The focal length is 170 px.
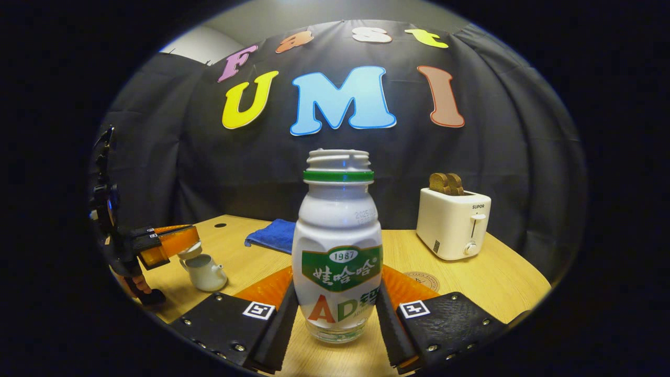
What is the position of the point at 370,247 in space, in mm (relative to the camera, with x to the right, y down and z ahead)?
(17, 30, 76)

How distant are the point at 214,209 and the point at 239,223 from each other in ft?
0.63

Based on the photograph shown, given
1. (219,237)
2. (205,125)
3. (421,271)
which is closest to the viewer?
(421,271)

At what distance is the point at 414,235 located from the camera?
47.2 cm

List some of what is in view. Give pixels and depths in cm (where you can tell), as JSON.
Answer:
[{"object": "small white ceramic teapot", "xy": [205, 271], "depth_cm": 17.9}, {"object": "round white teapot lid", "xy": [189, 251]}]

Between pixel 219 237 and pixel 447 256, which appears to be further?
pixel 219 237

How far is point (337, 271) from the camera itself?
7.0cm

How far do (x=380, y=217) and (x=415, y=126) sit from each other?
1.174 ft

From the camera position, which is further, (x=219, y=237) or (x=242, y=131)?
(x=242, y=131)

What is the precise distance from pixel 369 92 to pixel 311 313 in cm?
61.6

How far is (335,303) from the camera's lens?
0.243 feet

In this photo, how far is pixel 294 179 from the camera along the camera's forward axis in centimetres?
55.8

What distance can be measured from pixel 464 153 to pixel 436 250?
1.261 feet

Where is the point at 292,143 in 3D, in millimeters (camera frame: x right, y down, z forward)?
(-147, -187, 534)

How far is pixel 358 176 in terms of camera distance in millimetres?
77

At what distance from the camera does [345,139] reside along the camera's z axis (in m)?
0.50

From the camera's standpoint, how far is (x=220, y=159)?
0.61m

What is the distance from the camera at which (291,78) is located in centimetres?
50.0
